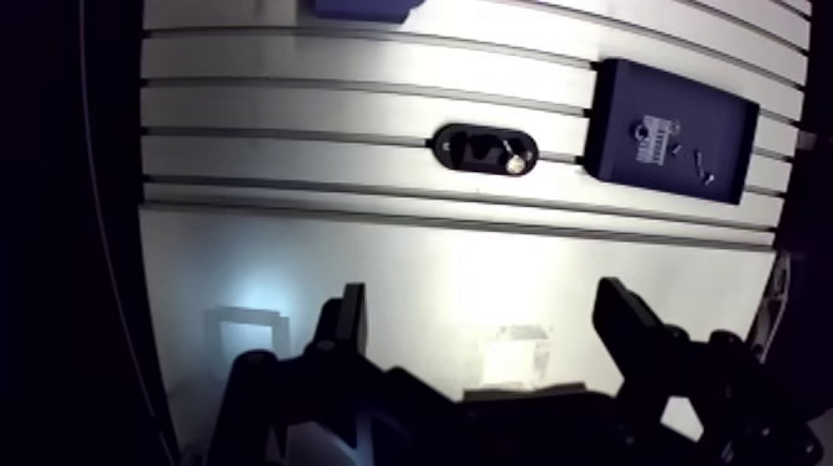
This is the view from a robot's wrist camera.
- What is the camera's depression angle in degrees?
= 72
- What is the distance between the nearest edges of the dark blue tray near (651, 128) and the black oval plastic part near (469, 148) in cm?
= 5
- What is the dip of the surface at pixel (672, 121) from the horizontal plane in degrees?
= 2
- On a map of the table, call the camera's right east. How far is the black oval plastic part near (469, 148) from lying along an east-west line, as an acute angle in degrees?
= 6
